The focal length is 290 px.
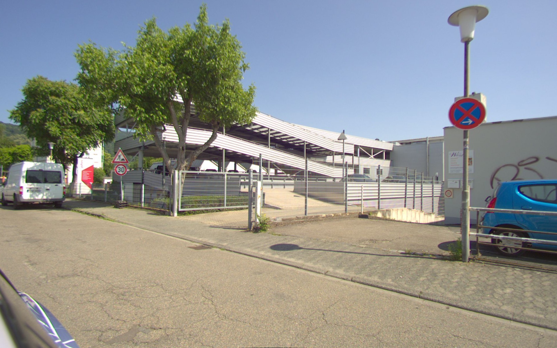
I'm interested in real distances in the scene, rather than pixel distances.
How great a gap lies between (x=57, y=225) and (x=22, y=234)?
5.77 ft

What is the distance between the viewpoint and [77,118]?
97.1 ft

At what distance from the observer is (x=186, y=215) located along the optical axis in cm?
1258

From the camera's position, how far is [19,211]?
564 inches

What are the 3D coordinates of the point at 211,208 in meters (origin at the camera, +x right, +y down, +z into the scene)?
(-2.82, 1.58, 13.12)

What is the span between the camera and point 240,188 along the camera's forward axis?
54.7 ft

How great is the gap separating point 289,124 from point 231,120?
19073 mm

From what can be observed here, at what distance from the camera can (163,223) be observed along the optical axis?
1072 centimetres

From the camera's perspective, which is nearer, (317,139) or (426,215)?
(426,215)

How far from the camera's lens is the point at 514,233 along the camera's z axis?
5179mm

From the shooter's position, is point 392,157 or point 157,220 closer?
point 157,220

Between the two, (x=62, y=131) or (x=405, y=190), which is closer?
(x=405, y=190)

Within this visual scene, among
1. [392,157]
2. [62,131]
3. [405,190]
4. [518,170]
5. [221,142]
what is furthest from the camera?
[392,157]

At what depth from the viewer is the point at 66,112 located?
2804cm

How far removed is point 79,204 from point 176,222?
1061cm

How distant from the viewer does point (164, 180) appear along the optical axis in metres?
21.3

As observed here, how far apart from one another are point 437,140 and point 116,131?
54397 millimetres

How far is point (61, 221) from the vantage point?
10.5 meters

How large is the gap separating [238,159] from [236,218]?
16.6 m

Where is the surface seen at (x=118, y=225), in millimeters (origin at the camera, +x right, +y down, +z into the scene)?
(-5467, 1792, 10172)

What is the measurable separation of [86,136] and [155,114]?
21.8 metres

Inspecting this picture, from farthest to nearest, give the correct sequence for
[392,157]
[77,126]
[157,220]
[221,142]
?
[392,157]
[77,126]
[221,142]
[157,220]

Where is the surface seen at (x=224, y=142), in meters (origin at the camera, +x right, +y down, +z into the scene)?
(-4.20, -2.49, 24.55)
